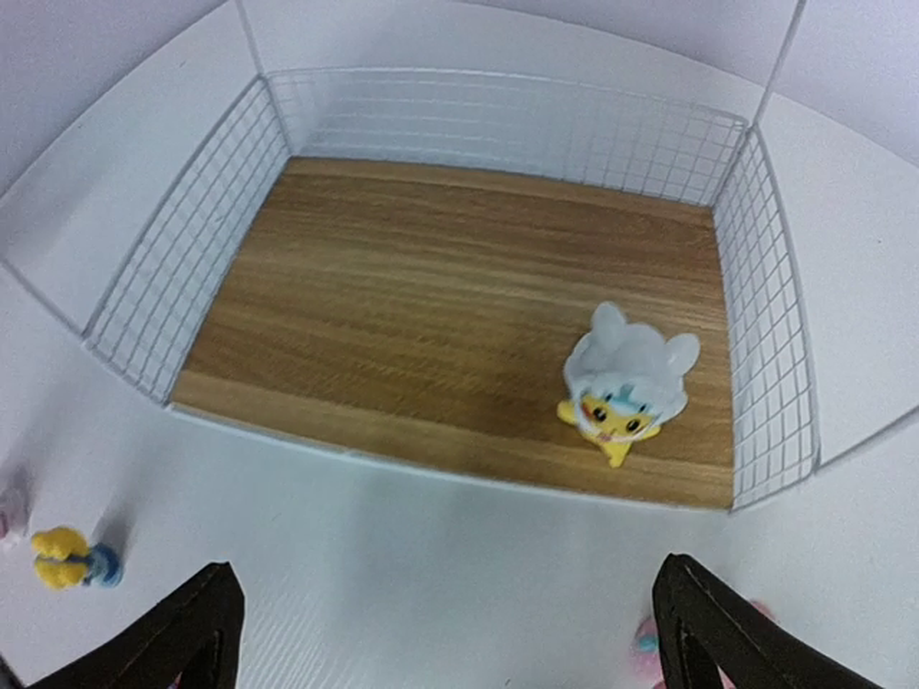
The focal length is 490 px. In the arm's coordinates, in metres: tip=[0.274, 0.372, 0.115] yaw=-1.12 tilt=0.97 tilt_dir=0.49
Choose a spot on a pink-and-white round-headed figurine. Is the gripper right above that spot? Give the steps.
Pink-and-white round-headed figurine: at (646, 649)
Spot straight below the gripper: (464, 595)
Gap right in the picture ≈ 0.080 m
Gap up in the picture ≈ -0.032 m
Picture right, in the arm's axes = (cos(yaw), sin(yaw)) = (cos(-1.12), sin(-1.12)) = (0.436, -0.900)
Picture up, in the arm's axes = (-sin(yaw), cos(yaw)) = (0.900, 0.436)
Move = gap right * picture right + gap up * picture up = 0.080 * (0.436, -0.900) + (-0.032) * (0.900, 0.436) = (0.006, -0.086) m
New position = tip + move = (0.274, 0.372) + (0.006, -0.086) = (0.280, 0.286) m
Length of the move = sqrt(0.006^2 + (-0.086)^2) = 0.086 m
Lined up (within 0.02 m)? 0.086 >= 0.02, so no
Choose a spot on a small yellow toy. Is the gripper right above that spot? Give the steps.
Small yellow toy: at (623, 372)
Spot straight below the gripper: (464, 595)
Gap right in the picture ≈ 0.059 m
Gap up in the picture ≈ 0.071 m
Picture right, in the arm's axes = (cos(yaw), sin(yaw)) = (cos(-1.12), sin(-1.12)) = (0.436, -0.900)
Picture up, in the arm's axes = (-sin(yaw), cos(yaw)) = (0.900, 0.436)
Move = gap right * picture right + gap up * picture up = 0.059 * (0.436, -0.900) + 0.071 * (0.900, 0.436) = (0.090, -0.022) m
New position = tip + move = (0.274, 0.372) + (0.090, -0.022) = (0.364, 0.350) m
Length of the move = sqrt(0.090^2 + (-0.022)^2) = 0.093 m
Lined up (within 0.02 m)? 0.093 >= 0.02, so no
